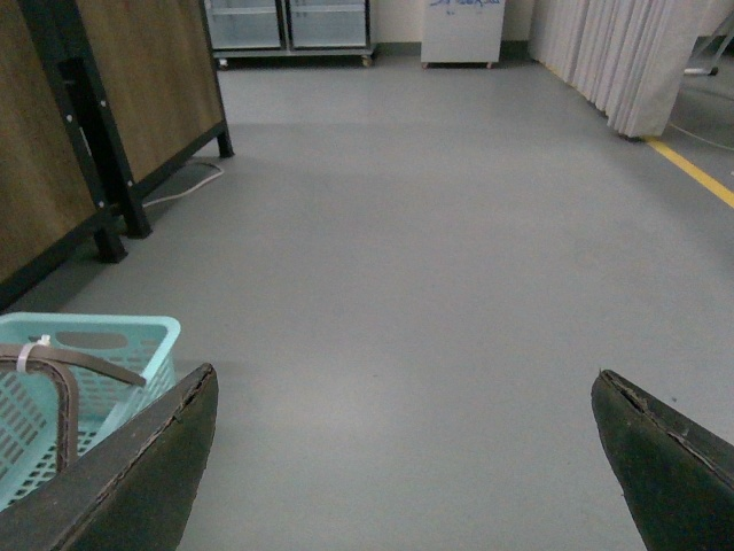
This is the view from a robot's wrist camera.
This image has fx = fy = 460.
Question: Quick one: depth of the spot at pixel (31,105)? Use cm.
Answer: 88.1 cm

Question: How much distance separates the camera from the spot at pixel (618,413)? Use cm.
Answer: 9.0 cm

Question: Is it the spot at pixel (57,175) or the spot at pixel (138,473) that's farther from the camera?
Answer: the spot at pixel (57,175)

